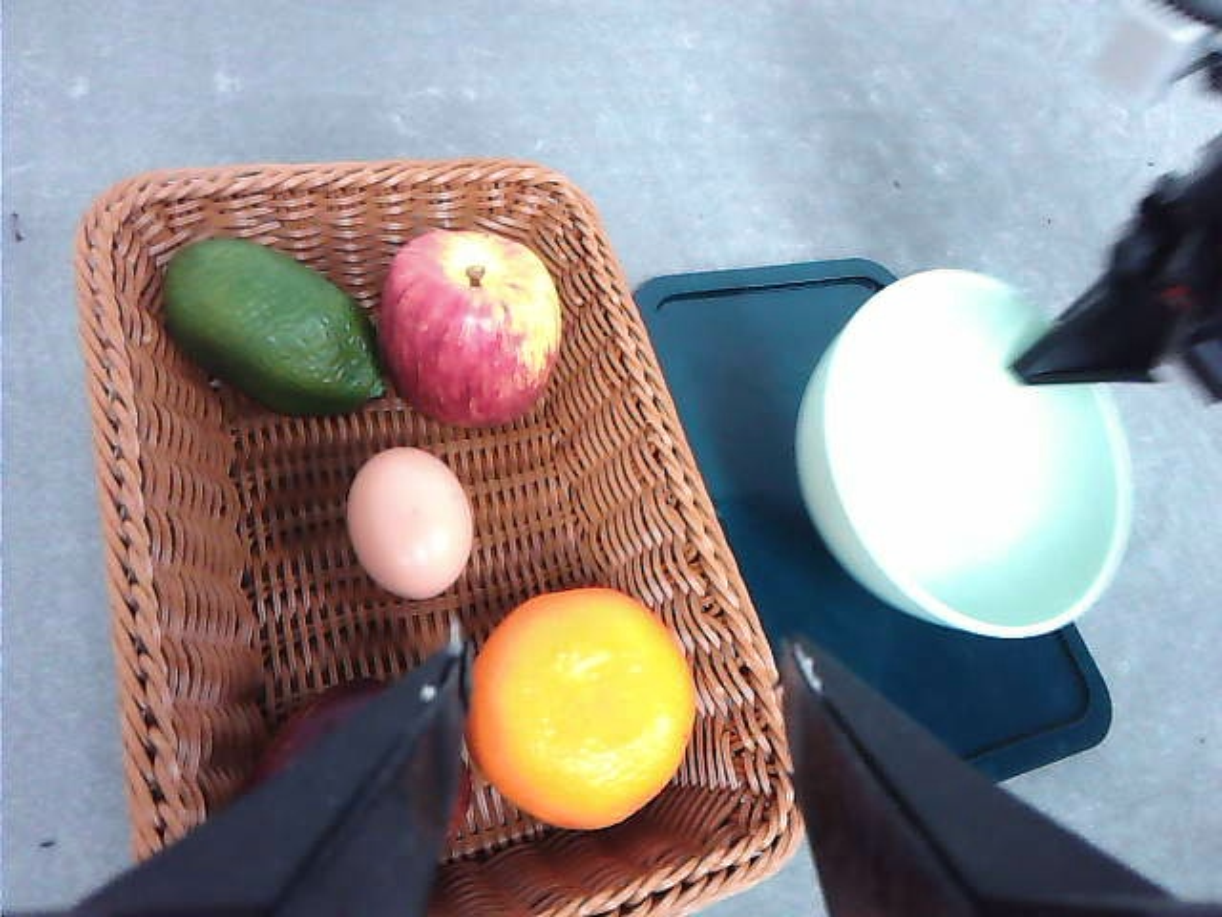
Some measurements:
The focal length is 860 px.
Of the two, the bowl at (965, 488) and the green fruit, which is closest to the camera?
The green fruit.
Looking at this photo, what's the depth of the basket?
313 mm.
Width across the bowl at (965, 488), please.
141 mm.
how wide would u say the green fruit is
53 mm.
